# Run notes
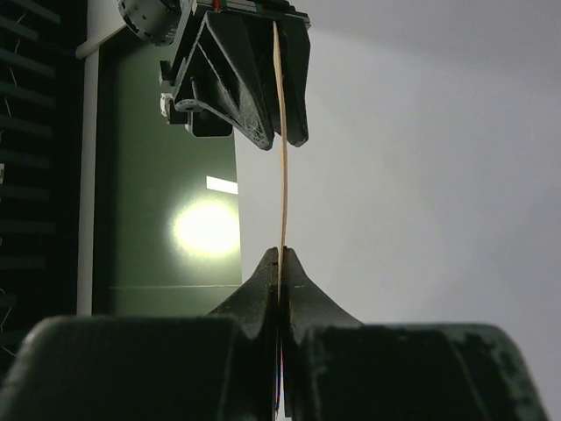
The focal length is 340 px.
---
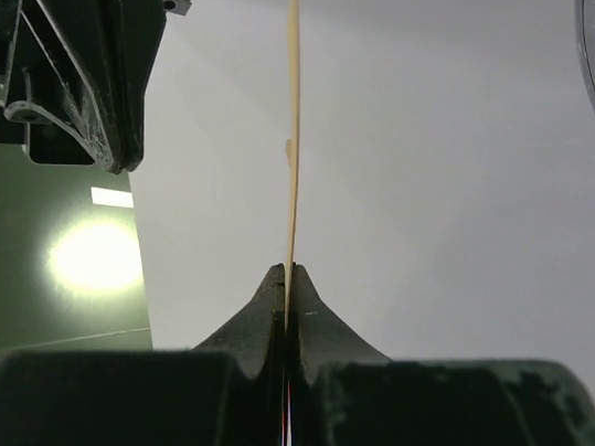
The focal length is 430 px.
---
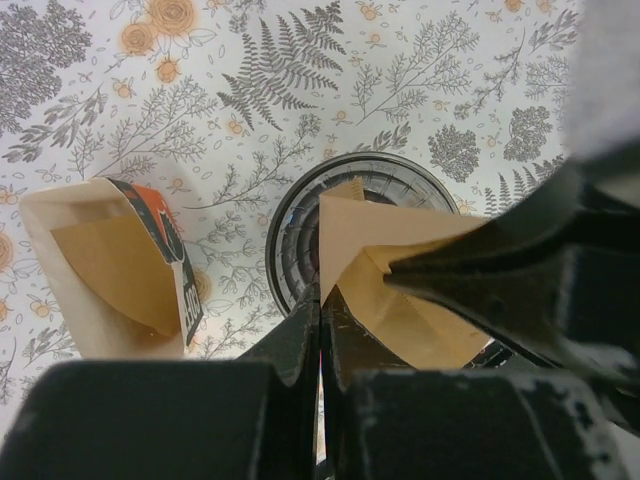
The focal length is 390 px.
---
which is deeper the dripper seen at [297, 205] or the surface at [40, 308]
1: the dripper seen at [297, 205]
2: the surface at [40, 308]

2

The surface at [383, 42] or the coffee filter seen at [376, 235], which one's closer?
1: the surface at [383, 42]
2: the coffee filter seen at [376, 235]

2

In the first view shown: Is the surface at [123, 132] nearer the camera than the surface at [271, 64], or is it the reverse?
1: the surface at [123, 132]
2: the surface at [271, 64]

2

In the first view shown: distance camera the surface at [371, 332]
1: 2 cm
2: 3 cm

2

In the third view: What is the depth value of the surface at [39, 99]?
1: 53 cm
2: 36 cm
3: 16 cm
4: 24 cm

2

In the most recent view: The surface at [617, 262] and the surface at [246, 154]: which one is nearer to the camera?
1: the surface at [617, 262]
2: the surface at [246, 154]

1

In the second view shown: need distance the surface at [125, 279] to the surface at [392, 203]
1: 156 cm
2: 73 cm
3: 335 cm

1

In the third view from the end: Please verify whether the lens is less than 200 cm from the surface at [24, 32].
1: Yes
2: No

2

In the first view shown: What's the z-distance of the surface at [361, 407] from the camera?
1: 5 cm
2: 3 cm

2

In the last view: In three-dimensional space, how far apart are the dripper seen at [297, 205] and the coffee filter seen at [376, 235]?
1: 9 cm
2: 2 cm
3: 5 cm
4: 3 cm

3

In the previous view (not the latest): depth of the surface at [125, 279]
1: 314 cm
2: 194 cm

2

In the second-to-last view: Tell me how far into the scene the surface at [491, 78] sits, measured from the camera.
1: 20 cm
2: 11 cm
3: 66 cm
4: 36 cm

3

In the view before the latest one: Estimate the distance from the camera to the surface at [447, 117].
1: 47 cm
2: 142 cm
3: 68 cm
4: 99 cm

3

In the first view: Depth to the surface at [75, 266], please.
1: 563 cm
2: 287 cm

2

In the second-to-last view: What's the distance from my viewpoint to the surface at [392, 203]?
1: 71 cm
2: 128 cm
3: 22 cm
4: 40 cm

1

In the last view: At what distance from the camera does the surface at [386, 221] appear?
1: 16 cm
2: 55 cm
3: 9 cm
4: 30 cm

1

